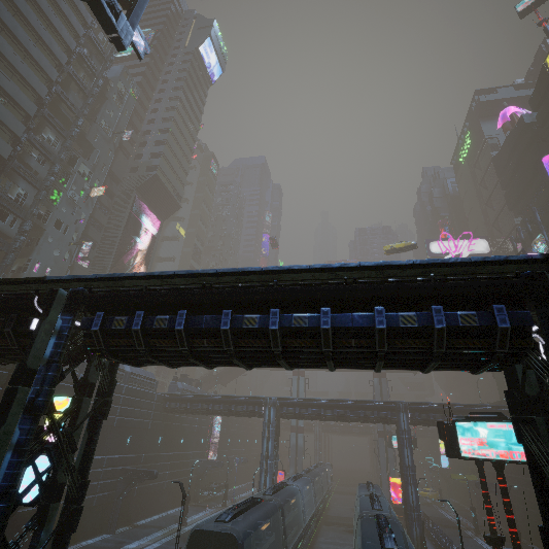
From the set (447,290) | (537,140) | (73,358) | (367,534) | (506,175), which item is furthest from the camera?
(506,175)

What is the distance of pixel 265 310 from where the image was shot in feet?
30.3

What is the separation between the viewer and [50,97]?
3725 centimetres

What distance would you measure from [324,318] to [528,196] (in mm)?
60489

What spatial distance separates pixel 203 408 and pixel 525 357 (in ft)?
118

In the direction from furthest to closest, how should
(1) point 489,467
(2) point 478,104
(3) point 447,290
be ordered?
(2) point 478,104, (1) point 489,467, (3) point 447,290

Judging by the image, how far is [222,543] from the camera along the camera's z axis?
1341 centimetres

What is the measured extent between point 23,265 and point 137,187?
21.1 metres

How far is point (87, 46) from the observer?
4536cm

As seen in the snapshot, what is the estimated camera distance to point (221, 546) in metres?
13.4

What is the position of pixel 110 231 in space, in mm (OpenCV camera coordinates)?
(-24693, -6614, 49728)

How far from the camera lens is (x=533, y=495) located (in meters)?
34.5

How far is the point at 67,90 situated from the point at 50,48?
6237 millimetres

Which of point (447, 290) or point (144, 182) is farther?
point (144, 182)

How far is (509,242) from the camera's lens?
67707 mm

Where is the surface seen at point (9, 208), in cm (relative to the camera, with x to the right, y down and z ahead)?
(-2630, -661, 3275)

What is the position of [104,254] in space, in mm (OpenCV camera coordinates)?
(-24610, -2925, 47941)

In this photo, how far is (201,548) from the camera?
44.2 feet

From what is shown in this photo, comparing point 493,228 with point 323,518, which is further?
point 493,228

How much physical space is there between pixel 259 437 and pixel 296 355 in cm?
7846

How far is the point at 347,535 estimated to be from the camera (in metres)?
39.2

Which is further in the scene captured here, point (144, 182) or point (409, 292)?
point (144, 182)

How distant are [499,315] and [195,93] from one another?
76.3 meters
